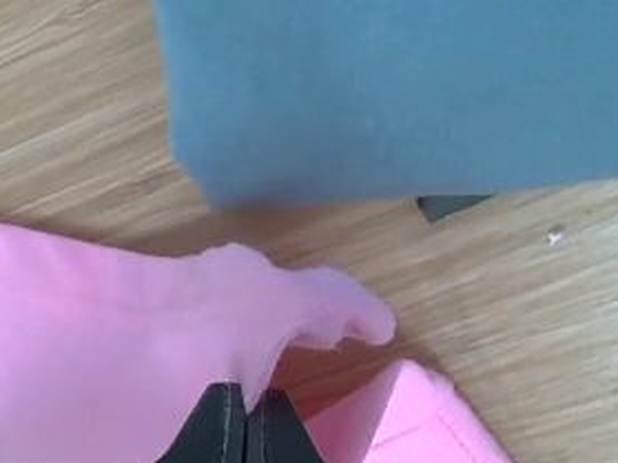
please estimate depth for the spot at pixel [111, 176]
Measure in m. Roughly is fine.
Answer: Depth: 0.25 meters.
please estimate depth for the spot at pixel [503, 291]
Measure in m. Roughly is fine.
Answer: Depth: 0.24 meters.
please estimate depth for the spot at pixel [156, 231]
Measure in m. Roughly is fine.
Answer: Depth: 0.25 meters.
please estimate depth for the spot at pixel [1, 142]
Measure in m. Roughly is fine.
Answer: Depth: 0.26 meters.
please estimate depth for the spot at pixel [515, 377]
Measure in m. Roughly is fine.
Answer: Depth: 0.24 meters.
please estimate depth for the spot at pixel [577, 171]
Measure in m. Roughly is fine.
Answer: Depth: 0.20 meters.
